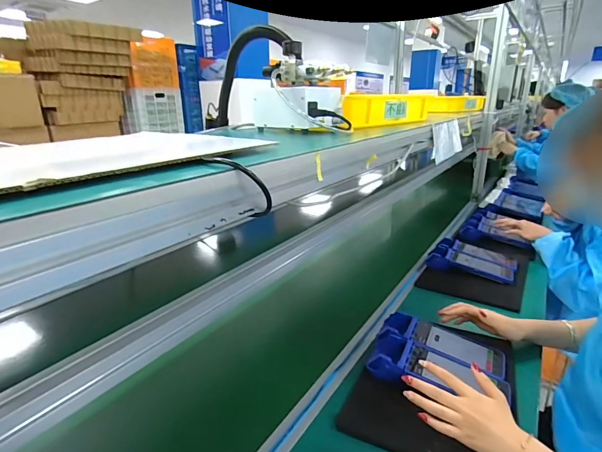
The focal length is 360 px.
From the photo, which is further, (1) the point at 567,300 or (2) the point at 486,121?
(2) the point at 486,121

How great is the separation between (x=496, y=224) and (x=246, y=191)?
104.0cm

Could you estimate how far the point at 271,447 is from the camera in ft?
1.741

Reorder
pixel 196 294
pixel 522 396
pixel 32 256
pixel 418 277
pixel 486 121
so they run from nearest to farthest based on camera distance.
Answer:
pixel 32 256, pixel 196 294, pixel 522 396, pixel 418 277, pixel 486 121

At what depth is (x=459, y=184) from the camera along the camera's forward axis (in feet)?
7.457

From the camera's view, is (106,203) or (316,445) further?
(316,445)

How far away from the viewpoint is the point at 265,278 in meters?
0.633

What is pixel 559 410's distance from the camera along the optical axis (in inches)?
25.94

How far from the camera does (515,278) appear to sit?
3.158 feet

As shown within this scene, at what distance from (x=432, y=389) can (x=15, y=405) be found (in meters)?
0.506

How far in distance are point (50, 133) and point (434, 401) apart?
2462 mm

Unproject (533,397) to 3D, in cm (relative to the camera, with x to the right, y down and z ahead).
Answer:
(39.9, 29.5, 60.9)

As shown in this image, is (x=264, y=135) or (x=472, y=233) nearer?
(x=264, y=135)

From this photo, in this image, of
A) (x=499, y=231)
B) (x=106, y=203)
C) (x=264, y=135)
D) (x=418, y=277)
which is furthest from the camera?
(x=499, y=231)

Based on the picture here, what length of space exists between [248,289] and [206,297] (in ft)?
0.274

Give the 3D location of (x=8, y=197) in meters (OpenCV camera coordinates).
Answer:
(-0.214, -0.021, 0.260)

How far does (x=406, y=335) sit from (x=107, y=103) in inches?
93.73

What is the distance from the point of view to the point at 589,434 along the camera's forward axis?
0.601 metres

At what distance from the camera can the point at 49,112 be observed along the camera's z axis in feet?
6.675

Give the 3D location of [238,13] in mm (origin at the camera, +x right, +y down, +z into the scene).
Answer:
(-417, -1422, 2371)

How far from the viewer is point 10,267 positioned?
0.786 ft

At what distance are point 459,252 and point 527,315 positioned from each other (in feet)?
0.844

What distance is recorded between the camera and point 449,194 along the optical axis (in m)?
2.354
